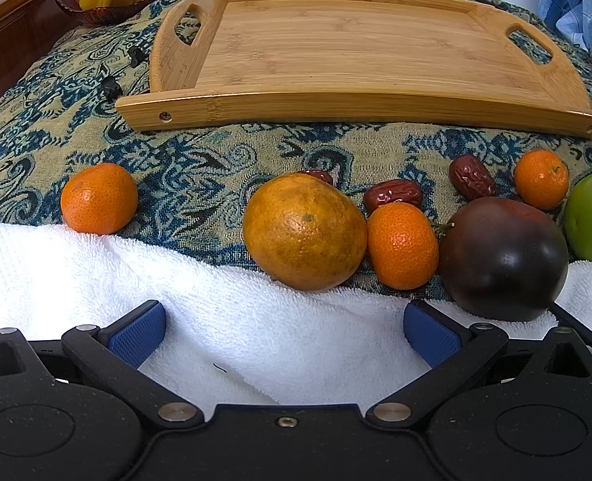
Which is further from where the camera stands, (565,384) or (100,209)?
(100,209)

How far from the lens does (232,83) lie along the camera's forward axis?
23.8 cm

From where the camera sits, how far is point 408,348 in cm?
13.9

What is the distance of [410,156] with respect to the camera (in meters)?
0.208

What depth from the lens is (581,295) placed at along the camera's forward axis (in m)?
0.147

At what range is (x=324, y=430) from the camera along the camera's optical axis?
0.058m

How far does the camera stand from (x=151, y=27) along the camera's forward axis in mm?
323

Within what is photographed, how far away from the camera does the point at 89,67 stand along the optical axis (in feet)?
0.955

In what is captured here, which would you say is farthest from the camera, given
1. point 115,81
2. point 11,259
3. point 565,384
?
point 115,81

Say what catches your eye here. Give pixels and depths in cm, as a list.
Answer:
- white towel (240,330): 13.6 cm
- dark purple fruit (502,257): 13.0 cm
- bare bamboo tray (358,55): 26.6 cm

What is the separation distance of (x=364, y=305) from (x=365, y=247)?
2.5 cm

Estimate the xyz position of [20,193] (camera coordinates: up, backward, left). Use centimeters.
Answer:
(3.0, -20.0, 19.1)

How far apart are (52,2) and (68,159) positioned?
443 millimetres

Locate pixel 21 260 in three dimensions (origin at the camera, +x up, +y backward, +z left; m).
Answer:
(-0.013, -0.151, 0.141)

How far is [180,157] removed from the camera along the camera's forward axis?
0.684 ft

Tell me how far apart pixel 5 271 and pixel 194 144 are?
135 mm

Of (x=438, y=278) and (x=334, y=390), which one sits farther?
(x=438, y=278)

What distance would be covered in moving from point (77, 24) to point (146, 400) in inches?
25.37
